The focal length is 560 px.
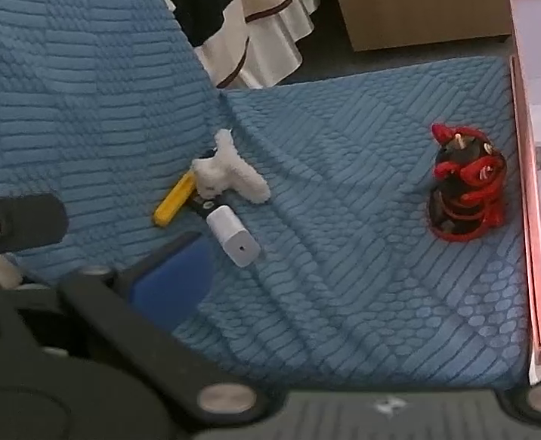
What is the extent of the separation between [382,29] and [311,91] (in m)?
0.655

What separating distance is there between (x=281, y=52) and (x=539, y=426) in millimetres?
1018

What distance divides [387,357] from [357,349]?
0.090ft

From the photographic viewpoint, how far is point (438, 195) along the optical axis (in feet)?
1.590

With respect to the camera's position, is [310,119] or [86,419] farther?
[310,119]

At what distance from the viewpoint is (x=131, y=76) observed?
58.6 centimetres

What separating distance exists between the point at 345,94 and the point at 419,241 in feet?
0.765

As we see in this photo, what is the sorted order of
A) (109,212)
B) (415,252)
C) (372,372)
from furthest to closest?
(109,212)
(415,252)
(372,372)

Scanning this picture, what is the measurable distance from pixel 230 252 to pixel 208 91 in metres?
0.264

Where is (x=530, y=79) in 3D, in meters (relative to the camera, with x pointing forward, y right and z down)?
(0.546, 0.281, -0.148)

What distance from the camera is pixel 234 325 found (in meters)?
0.509

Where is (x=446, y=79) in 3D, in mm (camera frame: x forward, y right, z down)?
(596, 197, -157)

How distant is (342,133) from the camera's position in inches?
23.85

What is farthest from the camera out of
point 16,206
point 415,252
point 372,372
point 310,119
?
point 310,119

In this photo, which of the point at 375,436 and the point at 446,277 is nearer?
the point at 375,436

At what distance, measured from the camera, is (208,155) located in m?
0.646

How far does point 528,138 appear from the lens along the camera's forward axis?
14.96 inches

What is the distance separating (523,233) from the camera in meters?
0.438

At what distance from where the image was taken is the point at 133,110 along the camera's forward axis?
0.587 meters

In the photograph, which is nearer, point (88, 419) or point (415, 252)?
point (88, 419)

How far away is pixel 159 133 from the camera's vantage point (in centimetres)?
62.2

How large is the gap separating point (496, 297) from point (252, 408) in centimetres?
40.4

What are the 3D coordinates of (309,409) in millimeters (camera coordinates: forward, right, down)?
(61, 4, 22)
